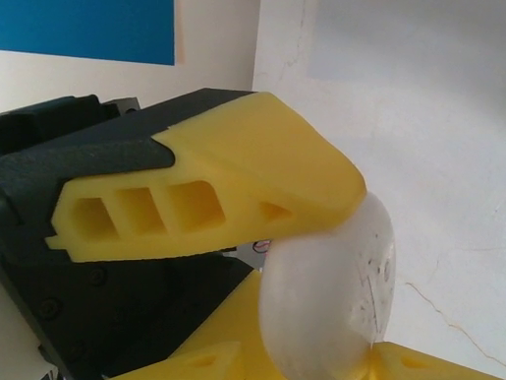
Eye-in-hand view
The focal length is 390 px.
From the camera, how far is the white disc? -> 7.5 cm
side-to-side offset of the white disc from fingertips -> right by 0.4 cm
